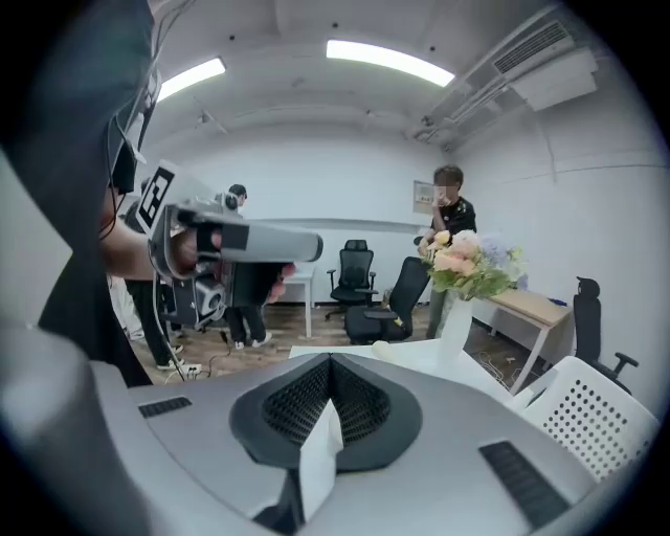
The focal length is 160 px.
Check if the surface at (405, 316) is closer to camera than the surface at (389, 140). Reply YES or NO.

YES

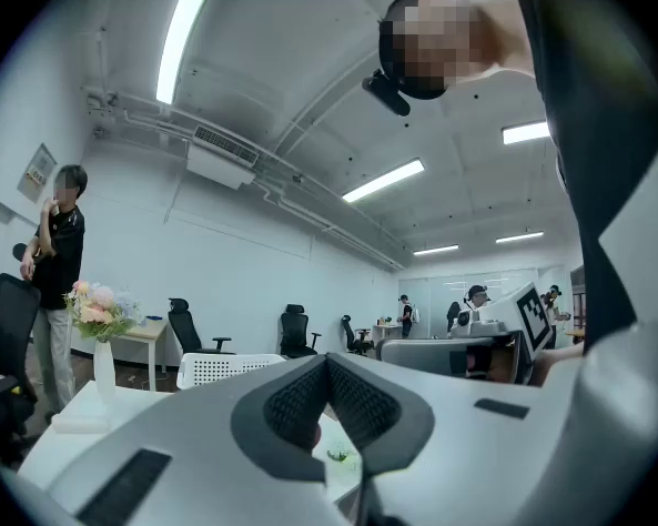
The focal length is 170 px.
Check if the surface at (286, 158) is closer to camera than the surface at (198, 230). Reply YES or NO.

NO

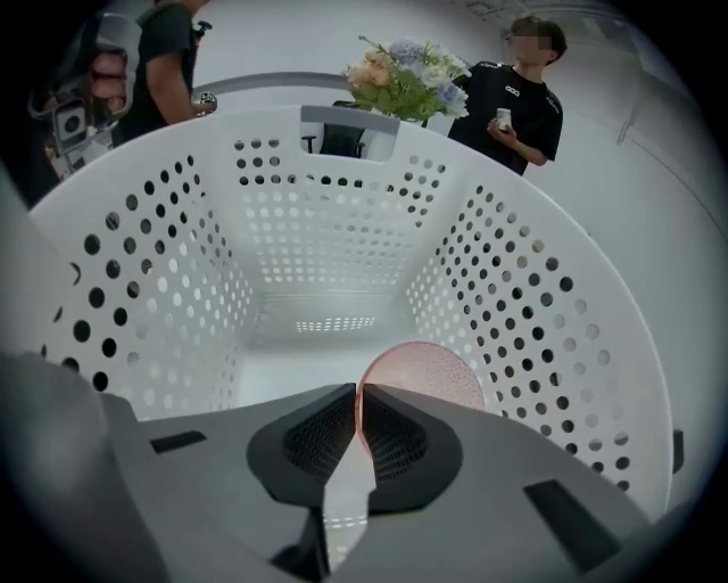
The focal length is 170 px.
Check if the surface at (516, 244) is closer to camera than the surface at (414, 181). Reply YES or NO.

YES

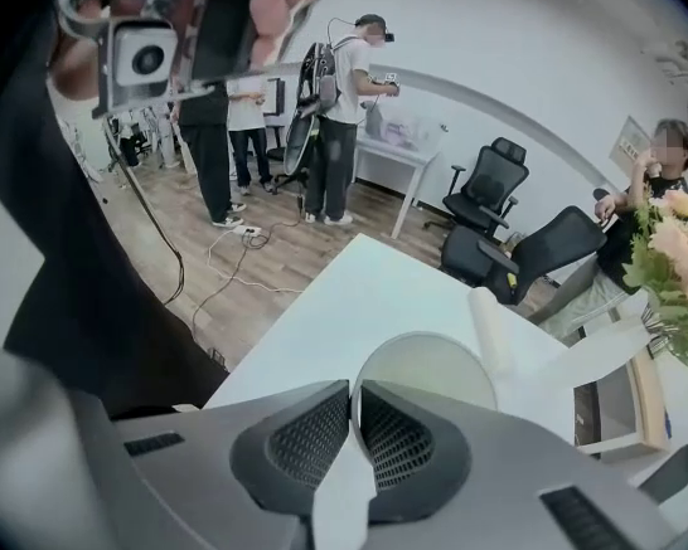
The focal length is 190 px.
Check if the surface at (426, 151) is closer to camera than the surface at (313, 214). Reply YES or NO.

YES

